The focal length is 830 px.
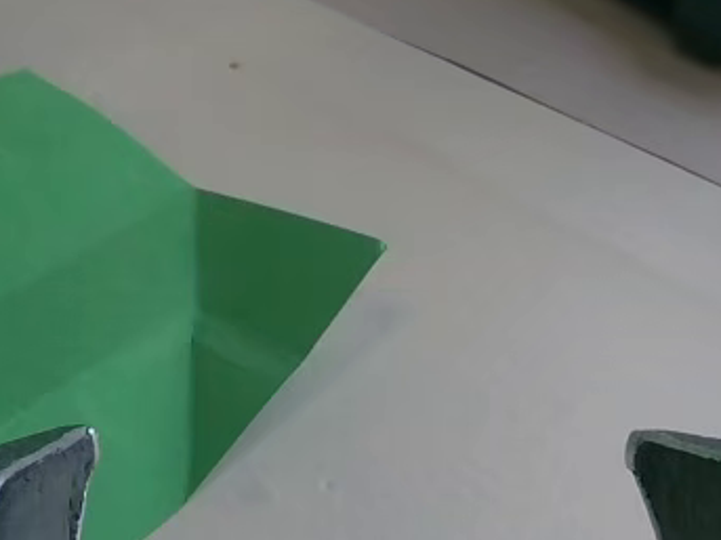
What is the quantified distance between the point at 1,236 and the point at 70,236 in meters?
0.02

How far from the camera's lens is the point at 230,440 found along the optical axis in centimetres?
17.7

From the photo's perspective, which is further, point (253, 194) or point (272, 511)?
point (253, 194)

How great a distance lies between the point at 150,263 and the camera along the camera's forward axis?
205 millimetres

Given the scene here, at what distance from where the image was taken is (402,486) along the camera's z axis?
174 mm

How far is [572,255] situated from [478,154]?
0.05 m

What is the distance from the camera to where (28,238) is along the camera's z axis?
20.0 cm

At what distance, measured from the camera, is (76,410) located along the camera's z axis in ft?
0.57

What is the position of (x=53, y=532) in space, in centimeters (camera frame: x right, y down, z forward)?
(-3.4, 2.9, 8.6)

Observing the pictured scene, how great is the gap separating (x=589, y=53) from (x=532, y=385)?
18.3cm

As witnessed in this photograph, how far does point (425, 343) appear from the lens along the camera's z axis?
204 mm

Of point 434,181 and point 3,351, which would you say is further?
point 434,181

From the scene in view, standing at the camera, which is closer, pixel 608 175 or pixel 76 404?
pixel 76 404

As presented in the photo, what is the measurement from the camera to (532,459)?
18.4cm

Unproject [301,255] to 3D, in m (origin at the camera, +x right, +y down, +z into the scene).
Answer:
(-0.016, -0.004, 0.217)

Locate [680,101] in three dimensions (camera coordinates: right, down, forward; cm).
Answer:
(11.9, -6.2, 32.1)

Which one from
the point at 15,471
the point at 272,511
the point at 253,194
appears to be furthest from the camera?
the point at 253,194

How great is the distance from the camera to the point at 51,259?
7.78 inches

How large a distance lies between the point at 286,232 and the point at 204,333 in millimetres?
41

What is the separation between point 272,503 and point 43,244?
0.287ft

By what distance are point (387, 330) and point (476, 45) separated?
0.527 ft

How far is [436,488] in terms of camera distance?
0.572ft

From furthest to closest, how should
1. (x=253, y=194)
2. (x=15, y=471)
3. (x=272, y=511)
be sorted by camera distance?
(x=253, y=194), (x=272, y=511), (x=15, y=471)
